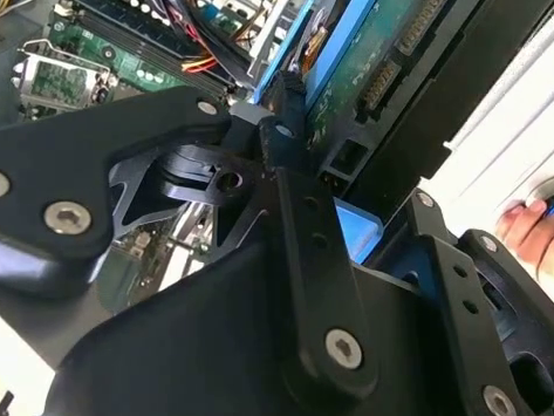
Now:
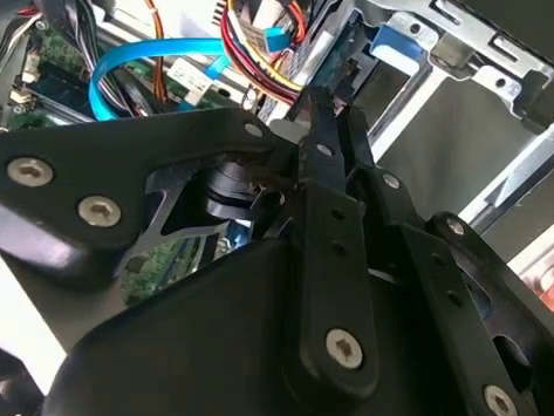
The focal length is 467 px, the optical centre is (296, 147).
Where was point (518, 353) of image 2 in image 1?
on the gripper
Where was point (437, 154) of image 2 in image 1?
hidden
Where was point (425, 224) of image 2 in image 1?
on the gripper
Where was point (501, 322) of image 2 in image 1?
on the gripper
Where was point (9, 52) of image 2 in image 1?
out of view
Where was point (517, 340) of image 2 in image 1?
on the gripper
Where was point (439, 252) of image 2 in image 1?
on the gripper
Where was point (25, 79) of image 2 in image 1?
out of view
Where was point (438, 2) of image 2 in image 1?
out of view
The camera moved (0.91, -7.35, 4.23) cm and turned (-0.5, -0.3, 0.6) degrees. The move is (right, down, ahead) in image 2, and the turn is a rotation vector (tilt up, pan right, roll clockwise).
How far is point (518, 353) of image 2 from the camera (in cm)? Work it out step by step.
Match in image 1: it moves with the camera, so can't triangulate
Depth by eye ≈ 9.5 cm
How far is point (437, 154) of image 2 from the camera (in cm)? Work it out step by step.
Match in image 1: hidden, so can't triangulate
Depth by eye ≈ 26.4 cm
